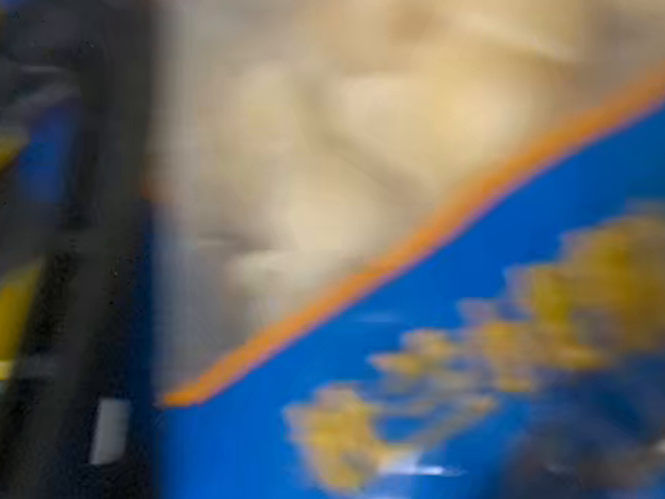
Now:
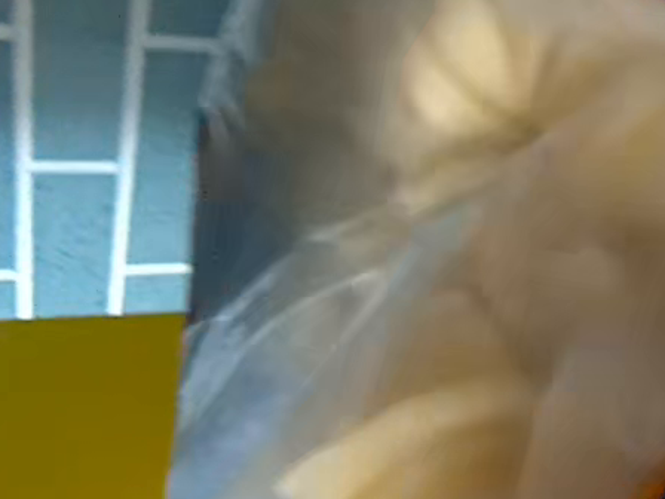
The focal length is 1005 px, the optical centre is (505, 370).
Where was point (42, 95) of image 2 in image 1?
out of view
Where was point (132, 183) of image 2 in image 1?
out of view
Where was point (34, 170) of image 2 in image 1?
out of view
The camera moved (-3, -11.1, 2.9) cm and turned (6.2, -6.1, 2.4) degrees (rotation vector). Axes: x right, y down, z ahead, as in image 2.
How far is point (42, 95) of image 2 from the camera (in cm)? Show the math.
Match in image 1: out of view, so can't triangulate
Depth by eye ≈ 41.0 cm
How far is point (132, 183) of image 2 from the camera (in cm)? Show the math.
Match in image 1: out of view, so can't triangulate
Depth by eye ≈ 45.9 cm
